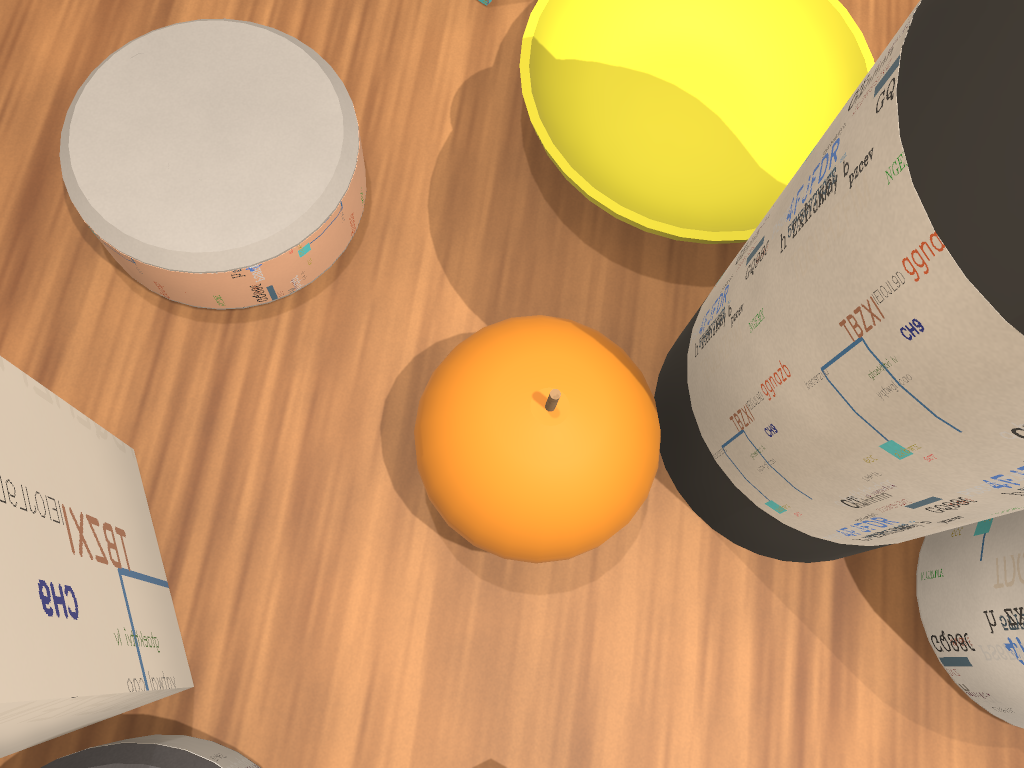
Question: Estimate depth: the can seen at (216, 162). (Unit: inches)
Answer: roughly 9.9 inches

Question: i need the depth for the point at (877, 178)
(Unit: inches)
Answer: roughly 5.2 inches

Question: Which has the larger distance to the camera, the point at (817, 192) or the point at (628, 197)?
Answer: the point at (628, 197)

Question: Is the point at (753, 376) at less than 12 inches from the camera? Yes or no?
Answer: yes

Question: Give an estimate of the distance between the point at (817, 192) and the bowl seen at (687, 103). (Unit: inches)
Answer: roughly 6.4 inches

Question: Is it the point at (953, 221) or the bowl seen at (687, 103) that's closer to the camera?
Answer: the point at (953, 221)

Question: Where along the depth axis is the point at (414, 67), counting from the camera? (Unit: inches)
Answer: roughly 12.1 inches

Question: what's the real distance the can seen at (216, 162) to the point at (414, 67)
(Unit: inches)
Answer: roughly 3.5 inches

